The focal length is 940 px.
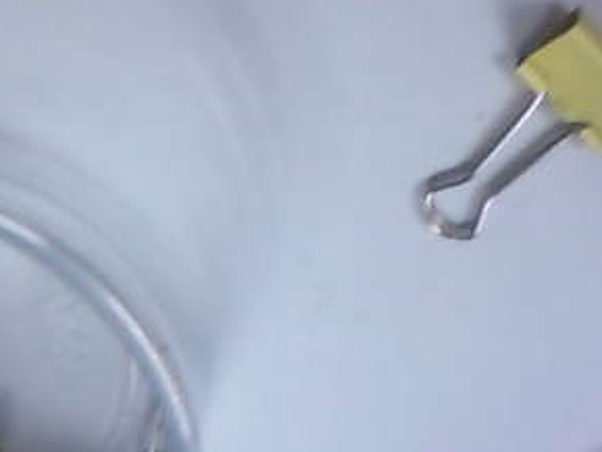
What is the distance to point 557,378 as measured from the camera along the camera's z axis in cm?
21.3

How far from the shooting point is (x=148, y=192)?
0.197 meters

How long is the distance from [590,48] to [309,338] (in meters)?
0.081

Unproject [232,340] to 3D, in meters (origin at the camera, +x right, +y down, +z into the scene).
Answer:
(-0.015, 0.025, 0.204)

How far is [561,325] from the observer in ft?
0.692

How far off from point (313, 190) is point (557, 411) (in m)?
0.074

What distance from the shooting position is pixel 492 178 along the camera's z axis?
20.3 cm

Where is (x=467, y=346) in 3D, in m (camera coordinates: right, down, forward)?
(0.036, 0.026, 0.210)

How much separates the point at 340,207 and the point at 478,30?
45 mm

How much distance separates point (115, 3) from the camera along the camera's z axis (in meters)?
0.190

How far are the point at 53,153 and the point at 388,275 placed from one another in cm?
7.6

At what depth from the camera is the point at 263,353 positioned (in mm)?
206

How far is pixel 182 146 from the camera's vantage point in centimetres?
19.6

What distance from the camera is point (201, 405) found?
0.206 meters

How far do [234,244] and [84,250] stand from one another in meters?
0.032

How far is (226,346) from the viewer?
0.204 metres

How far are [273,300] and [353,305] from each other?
0.056 ft

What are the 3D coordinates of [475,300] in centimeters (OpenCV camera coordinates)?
(3.7, 1.6, 20.8)
